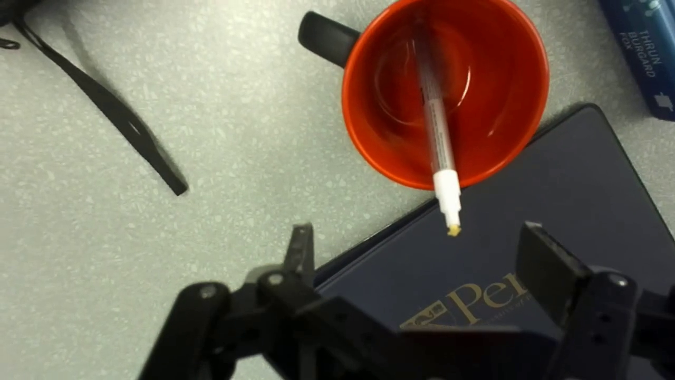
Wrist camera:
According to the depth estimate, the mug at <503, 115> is 19.9 cm from the camera.
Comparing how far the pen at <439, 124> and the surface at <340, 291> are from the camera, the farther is the surface at <340, 291>.
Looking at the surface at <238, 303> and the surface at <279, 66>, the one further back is the surface at <279, 66>.
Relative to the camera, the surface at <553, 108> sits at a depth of 24.9 cm.
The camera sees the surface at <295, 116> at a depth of 26.6 cm.
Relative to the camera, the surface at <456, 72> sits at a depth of 23.8 cm.
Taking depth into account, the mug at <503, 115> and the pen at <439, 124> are 3.8 cm apart.
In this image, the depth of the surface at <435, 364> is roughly 7.5 cm.
